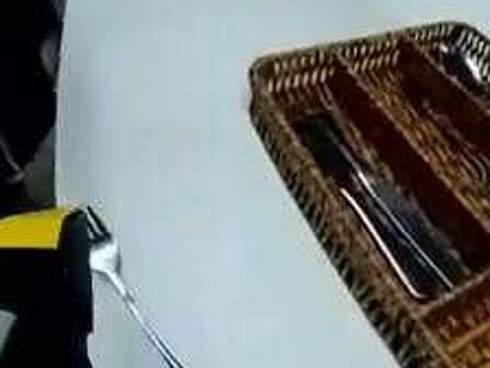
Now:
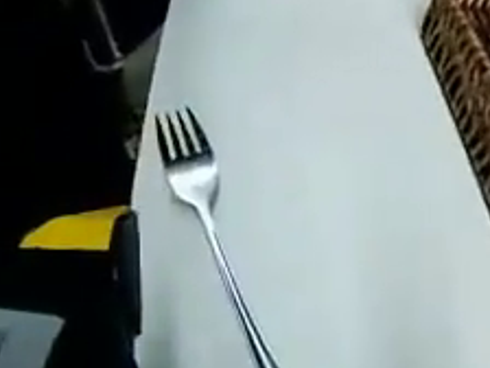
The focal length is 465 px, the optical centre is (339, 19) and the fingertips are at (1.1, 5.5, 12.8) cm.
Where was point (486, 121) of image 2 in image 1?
[299, 178]
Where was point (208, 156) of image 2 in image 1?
[108, 238]
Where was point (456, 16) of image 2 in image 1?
[268, 103]
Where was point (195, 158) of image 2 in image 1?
[100, 240]
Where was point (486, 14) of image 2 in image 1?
[302, 91]
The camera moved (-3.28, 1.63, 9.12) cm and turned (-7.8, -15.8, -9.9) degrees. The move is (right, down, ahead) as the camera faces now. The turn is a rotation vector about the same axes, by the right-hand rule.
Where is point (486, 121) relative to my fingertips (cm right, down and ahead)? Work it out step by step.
Same point in image 1: (299, 178)
Lens distortion: too large to triangulate
Depth by eye ≈ 23.5 cm
Right of the camera ≈ 7.9 cm
Down from the camera ≈ 5.4 cm
From the fingertips = (right, down, depth) - fingertips = (7.9, 5.4, 23.5) - (1.1, 5.5, 12.8) = (6.8, -0.1, 10.7) cm
Between the fingers? no
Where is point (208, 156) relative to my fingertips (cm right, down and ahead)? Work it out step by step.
Same point in image 1: (108, 238)
Lens distortion: too large to triangulate
Depth by eye ≈ 22.4 cm
Right of the camera ≈ -6.7 cm
Down from the camera ≈ 7.0 cm
From the fingertips = (right, down, depth) - fingertips = (-6.7, 7.0, 22.4) - (1.1, 5.5, 12.8) = (-7.8, 1.5, 9.6) cm
Between the fingers? no
